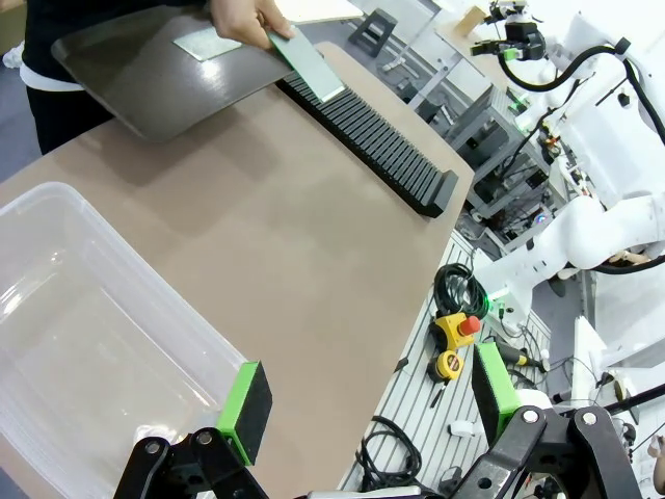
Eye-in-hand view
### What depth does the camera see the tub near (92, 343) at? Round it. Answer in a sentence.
Measured from the camera, the tub near (92, 343) is 14 inches away.

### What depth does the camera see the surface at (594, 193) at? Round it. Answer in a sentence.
Measured from the camera, the surface at (594, 193) is 80 inches away.

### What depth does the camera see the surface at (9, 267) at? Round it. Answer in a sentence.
Measured from the camera, the surface at (9, 267) is 13 inches away.

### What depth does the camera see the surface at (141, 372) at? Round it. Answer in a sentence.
Measured from the camera, the surface at (141, 372) is 15 inches away.

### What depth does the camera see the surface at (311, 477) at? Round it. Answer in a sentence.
Measured from the camera, the surface at (311, 477) is 16 inches away.

